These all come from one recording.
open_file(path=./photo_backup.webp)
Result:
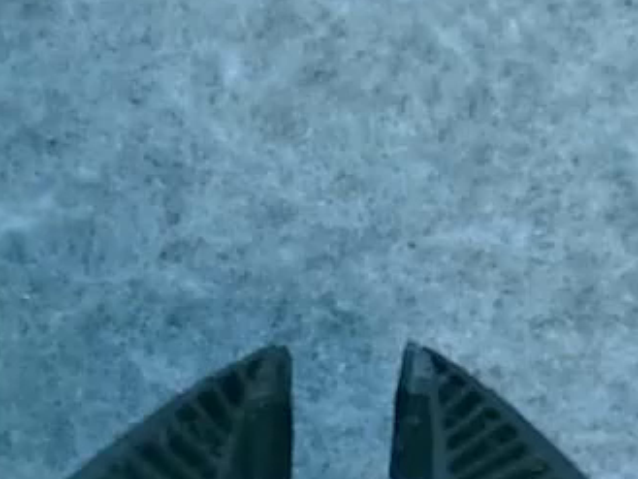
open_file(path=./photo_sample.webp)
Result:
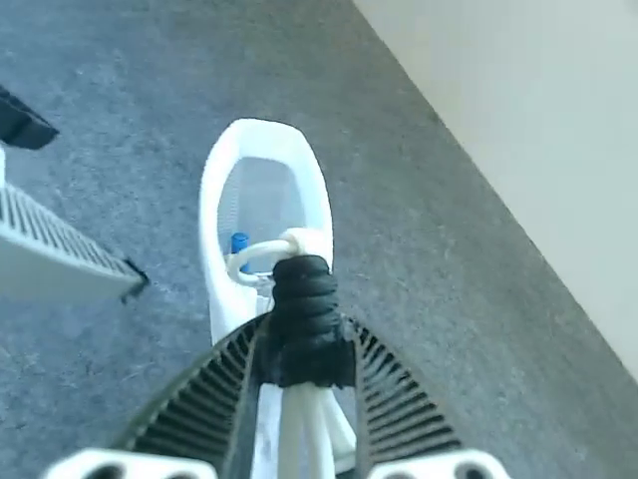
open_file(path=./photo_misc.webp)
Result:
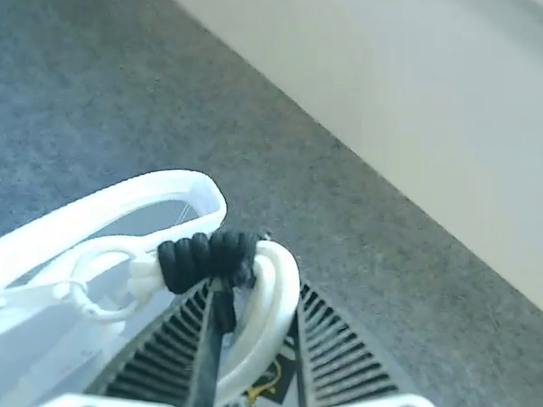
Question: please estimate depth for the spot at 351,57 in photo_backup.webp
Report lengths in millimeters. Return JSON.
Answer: {"result_mm": 152}

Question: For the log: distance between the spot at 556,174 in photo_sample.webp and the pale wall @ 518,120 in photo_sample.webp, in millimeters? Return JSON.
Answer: {"result_mm": 69}

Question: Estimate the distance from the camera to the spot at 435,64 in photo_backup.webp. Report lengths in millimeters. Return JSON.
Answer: {"result_mm": 151}

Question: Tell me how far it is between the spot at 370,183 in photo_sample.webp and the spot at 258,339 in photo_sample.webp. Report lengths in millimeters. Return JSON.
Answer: {"result_mm": 358}

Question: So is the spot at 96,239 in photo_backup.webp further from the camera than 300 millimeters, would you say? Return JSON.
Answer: {"result": false}

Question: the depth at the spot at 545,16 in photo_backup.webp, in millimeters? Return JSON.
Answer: {"result_mm": 150}

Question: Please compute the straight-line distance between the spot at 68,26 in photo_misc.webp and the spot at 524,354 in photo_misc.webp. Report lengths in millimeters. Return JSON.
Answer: {"result_mm": 630}

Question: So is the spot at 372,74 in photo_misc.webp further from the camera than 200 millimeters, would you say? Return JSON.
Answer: {"result": true}

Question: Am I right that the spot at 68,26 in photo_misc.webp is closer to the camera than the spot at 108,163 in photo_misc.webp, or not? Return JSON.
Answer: {"result": false}

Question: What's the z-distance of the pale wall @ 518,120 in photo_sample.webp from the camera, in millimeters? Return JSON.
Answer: {"result_mm": 471}

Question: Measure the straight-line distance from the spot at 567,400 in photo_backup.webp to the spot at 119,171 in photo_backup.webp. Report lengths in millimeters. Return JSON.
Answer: {"result_mm": 85}

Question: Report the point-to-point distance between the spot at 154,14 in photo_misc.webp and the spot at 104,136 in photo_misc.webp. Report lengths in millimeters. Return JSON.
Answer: {"result_mm": 227}

